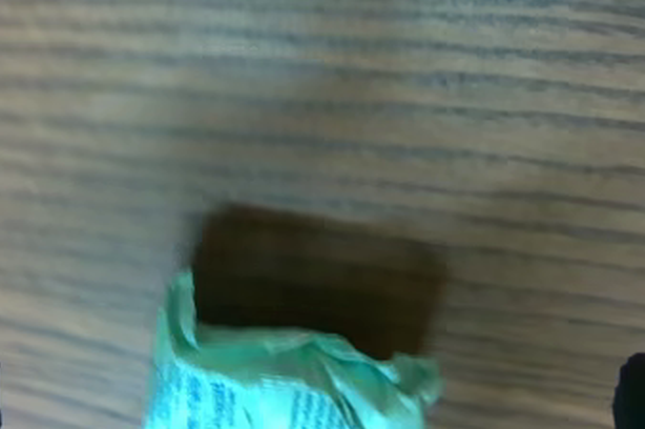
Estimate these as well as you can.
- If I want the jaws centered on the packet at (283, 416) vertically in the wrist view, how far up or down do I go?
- down by 4.1 centimeters
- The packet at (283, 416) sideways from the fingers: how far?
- left by 0.8 centimeters
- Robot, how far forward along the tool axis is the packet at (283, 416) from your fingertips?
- about 3.1 centimeters
